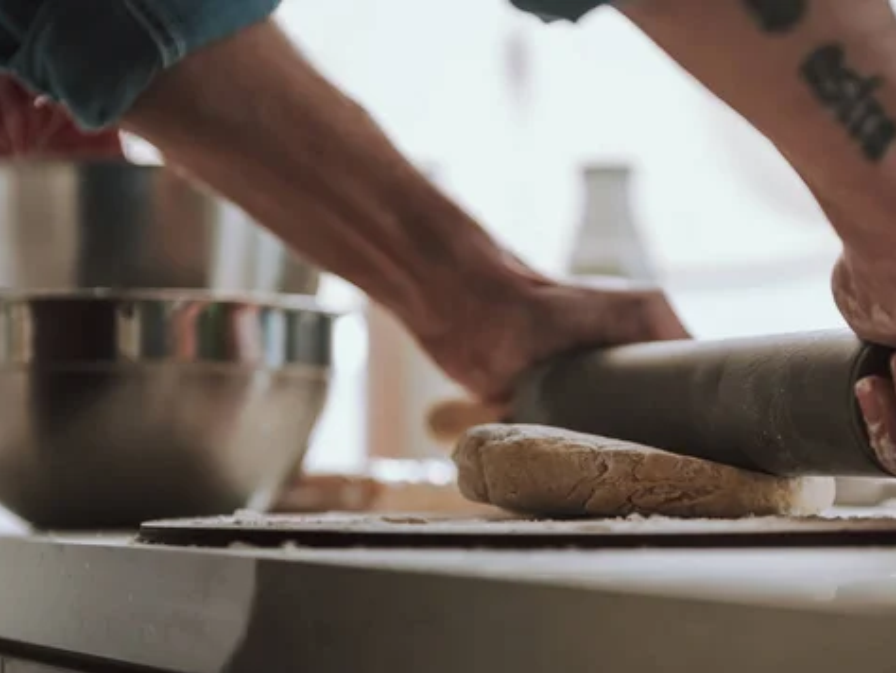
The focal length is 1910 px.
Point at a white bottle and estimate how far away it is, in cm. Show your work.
Location: (609, 229)
Opposite edges: (602, 163), (615, 278)
Size in the image = sqrt((615 - 602)^2 + (278 - 163)^2) = 116 px
Real size: about 11.1 cm
Depth = focal length * real size / size in the image = 1910 * 11.1 / 116 = 182.8 cm
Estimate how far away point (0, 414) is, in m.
1.163
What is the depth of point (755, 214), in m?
2.051
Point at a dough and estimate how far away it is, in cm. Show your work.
Location: (615, 477)
Opposite edges: (452, 458), (830, 500)
Size in the image = sqrt((830 - 452)^2 + (500 - 458)^2) = 380 px
Real size: about 19.7 cm
Depth = focal length * real size / size in the image = 1910 * 19.7 / 380 = 99.0 cm
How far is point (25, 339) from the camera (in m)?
1.162
